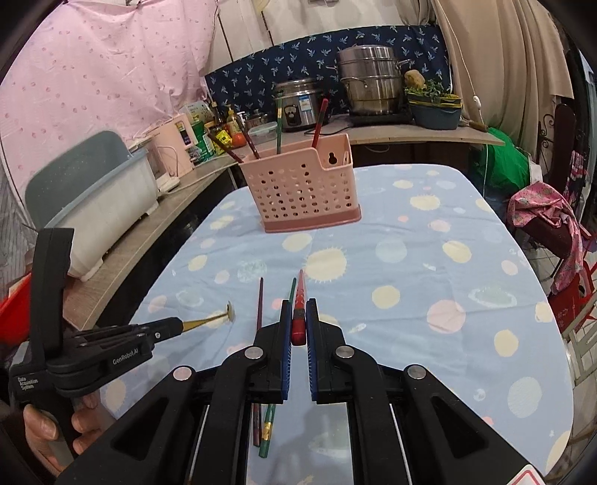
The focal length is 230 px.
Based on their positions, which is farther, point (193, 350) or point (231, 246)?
point (231, 246)

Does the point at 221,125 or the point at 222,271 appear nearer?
the point at 222,271

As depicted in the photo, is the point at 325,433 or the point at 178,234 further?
the point at 178,234

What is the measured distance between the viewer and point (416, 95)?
0.653m

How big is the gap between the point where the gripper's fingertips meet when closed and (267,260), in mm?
260

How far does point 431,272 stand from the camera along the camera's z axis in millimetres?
271

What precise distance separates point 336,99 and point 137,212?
1188mm

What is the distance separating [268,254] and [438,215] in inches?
12.14

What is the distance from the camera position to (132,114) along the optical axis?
0.661 m

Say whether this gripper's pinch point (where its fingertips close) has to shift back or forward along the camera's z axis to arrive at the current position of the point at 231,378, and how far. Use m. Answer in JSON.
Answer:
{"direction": "back", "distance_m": 0.069}

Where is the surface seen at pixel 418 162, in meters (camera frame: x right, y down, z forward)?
(0.494, -0.369, 0.826)

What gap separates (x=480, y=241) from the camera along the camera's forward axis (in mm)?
283

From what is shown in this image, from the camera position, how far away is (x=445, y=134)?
2.122 ft

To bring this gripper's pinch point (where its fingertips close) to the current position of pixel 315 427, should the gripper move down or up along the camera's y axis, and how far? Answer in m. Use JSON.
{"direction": "down", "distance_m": 0.131}

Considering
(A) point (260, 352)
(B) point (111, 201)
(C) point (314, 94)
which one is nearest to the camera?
(A) point (260, 352)

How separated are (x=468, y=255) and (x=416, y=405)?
1.025ft

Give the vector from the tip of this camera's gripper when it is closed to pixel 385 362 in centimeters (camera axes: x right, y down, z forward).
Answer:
(8.6, 7.8, 7.7)

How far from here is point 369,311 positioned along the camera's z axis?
259 millimetres

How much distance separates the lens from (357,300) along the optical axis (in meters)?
0.276

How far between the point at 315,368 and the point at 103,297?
1.499ft

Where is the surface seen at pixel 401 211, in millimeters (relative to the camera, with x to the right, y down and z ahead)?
(184, -71, 389)

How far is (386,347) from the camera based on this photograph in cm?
21.9

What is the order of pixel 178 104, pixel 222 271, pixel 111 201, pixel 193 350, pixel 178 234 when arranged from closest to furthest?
pixel 193 350, pixel 222 271, pixel 111 201, pixel 178 234, pixel 178 104

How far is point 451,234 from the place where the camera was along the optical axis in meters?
0.311

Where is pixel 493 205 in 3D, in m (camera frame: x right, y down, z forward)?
(0.939, -0.220, 0.813)

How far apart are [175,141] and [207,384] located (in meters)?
0.953

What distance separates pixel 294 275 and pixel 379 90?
87.0 cm
